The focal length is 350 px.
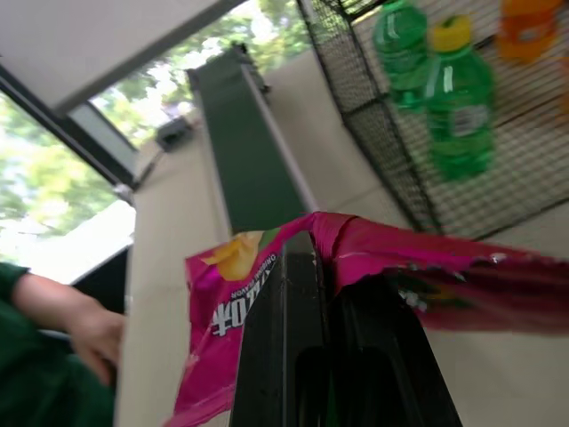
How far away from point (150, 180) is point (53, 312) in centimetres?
28.0

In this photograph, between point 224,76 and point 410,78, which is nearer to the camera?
point 410,78

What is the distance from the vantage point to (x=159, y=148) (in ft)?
2.245

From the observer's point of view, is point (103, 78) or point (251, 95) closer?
point (251, 95)

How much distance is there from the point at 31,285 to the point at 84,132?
16.60 inches

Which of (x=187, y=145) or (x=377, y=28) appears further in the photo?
(x=187, y=145)

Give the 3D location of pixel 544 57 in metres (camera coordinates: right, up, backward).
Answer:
(0.306, 0.185, -0.406)

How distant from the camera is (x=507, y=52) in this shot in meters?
0.415

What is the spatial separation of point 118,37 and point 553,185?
764 mm

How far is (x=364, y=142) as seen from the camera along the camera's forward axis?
44.7 cm

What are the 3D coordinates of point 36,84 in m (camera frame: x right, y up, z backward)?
(-0.510, 0.271, -0.716)

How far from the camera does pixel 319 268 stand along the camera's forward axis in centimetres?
7.2

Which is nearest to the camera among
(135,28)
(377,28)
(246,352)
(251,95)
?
(246,352)

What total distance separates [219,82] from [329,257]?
561 mm

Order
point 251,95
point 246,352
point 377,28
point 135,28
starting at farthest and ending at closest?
point 135,28, point 251,95, point 377,28, point 246,352

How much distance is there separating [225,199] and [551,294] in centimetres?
32.9

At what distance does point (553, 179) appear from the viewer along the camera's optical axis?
0.321 meters

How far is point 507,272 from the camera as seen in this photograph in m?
0.077

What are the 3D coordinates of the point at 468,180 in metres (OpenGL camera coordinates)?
(0.190, 0.036, -0.360)

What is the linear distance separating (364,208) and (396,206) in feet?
0.116

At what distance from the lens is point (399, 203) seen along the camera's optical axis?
37.4cm

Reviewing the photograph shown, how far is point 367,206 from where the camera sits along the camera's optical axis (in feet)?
1.277

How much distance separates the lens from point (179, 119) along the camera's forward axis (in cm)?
66.5
